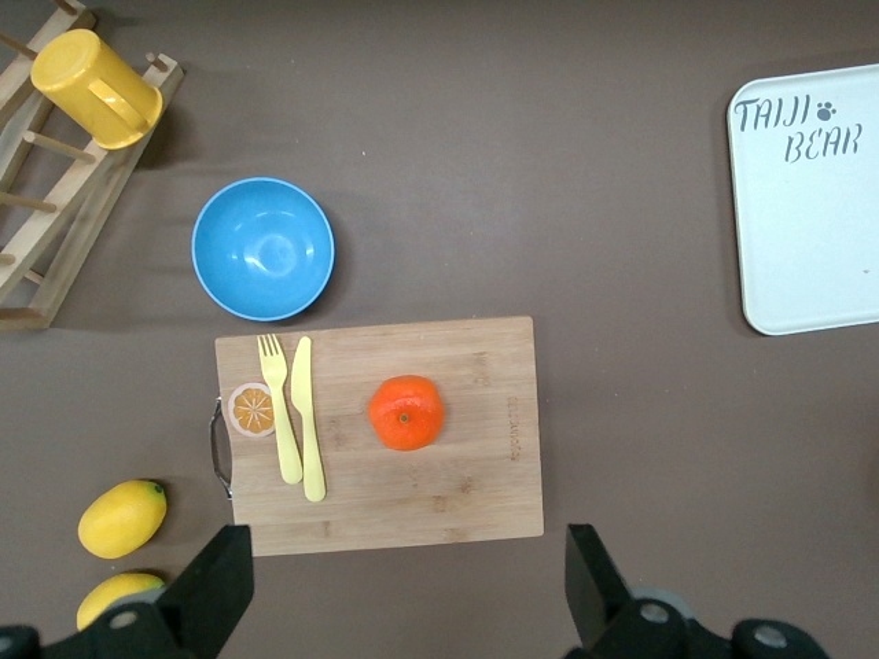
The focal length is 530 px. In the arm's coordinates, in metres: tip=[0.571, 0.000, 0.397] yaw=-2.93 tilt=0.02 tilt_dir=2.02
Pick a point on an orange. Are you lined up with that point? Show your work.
Orange: pixel (407, 412)
Where the gripper would land: (432, 353)
Error right in the picture ≈ -0.023 m
Error up in the picture ≈ -0.045 m
Picture right, in the arm's axes = (cos(yaw), sin(yaw)) = (cos(-2.93), sin(-2.93)) = (-0.978, -0.210)
Picture up, in the arm's axes = (-sin(yaw), cos(yaw)) = (0.210, -0.978)
Move = error right * picture right + error up * picture up = -0.023 * (-0.978, -0.210) + (-0.045) * (0.210, -0.978) = (0.013, 0.049) m
Target = tip + move = (0.571, 0.000) + (0.013, 0.049) = (0.584, 0.049) m
Length of the move = sqrt(0.013^2 + 0.049^2) = 0.051 m
Lined up (within 0.02 m)? 0.051 >= 0.02, so no
